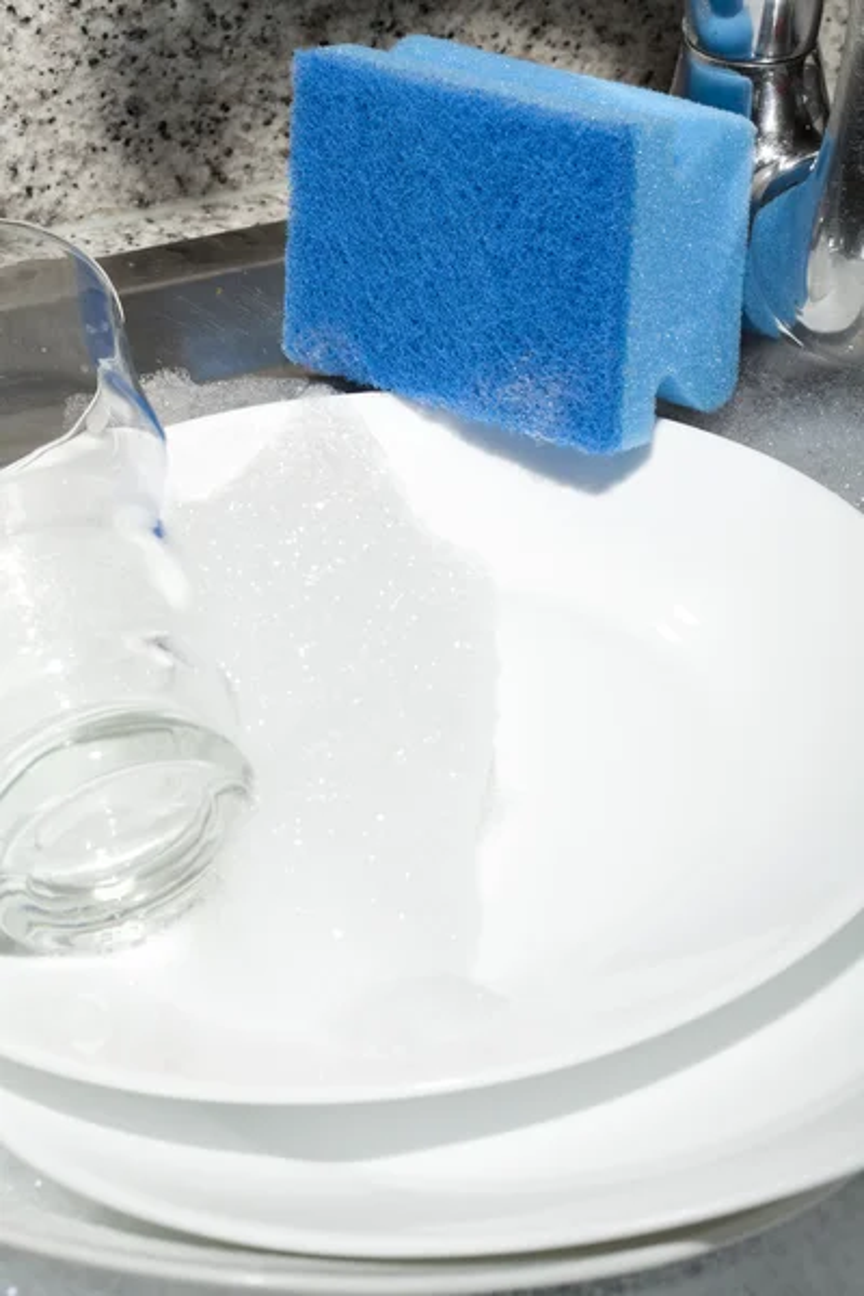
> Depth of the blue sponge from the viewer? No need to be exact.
53 cm
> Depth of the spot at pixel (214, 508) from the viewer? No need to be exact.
53 cm
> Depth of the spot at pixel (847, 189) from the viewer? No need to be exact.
59 cm
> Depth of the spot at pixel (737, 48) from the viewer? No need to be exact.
62 cm
